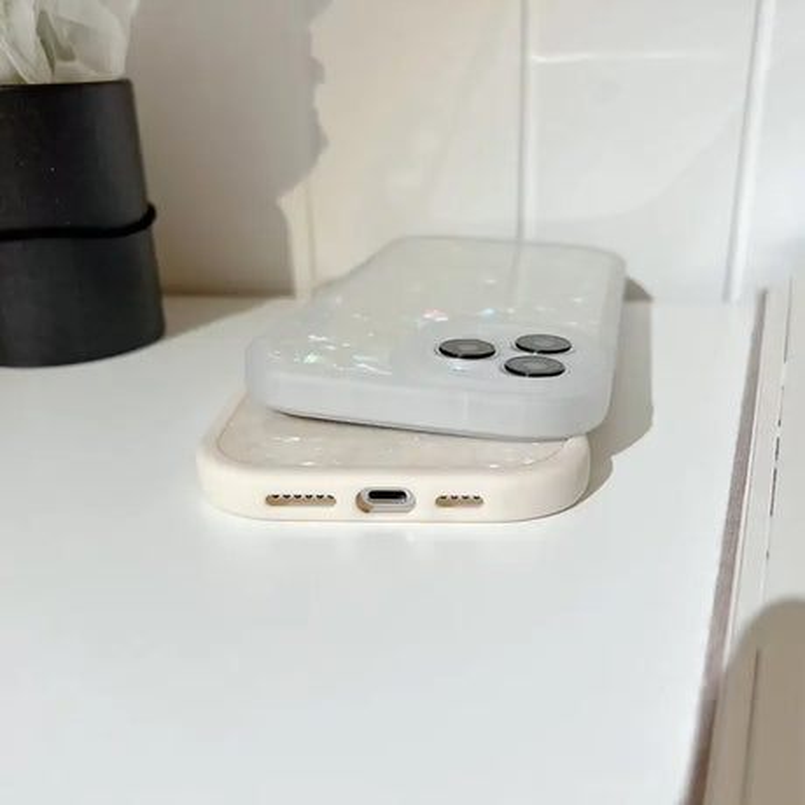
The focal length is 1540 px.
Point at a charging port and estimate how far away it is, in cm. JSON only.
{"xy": [385, 501], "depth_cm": 31.7}
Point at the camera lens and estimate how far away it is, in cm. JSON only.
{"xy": [543, 343], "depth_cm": 35.5}
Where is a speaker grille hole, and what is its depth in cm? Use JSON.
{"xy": [300, 499], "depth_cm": 31.7}
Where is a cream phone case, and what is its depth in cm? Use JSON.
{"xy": [384, 468], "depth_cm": 31.6}
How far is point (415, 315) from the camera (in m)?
0.378
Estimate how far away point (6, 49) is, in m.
0.372
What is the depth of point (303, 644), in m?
0.277
